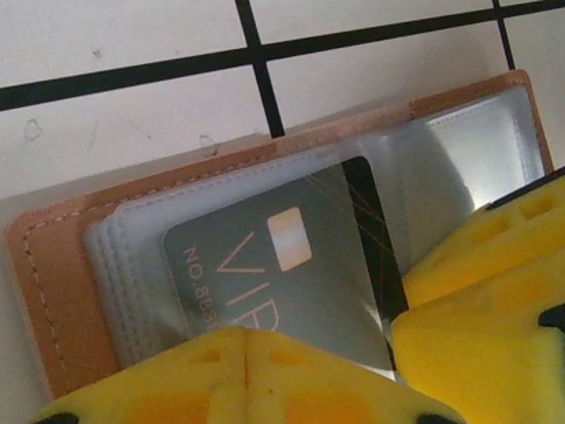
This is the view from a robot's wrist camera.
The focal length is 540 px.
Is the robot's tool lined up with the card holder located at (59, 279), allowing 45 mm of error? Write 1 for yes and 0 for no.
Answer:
1
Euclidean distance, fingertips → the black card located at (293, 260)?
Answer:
About 2.4 cm straight-line.
